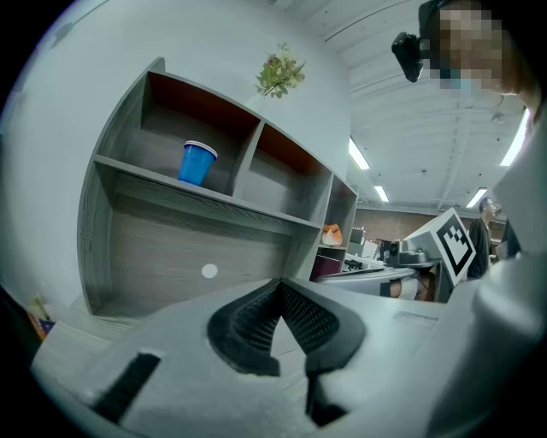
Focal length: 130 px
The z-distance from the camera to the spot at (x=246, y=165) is 10 inches.
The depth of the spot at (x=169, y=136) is 10 inches.
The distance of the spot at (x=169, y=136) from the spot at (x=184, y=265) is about 14 inches.
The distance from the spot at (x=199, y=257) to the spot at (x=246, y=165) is 11 inches.
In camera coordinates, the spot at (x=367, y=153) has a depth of 86 inches.
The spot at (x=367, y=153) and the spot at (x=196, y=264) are 126 inches apart.
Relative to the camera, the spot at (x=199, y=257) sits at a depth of 13 inches.
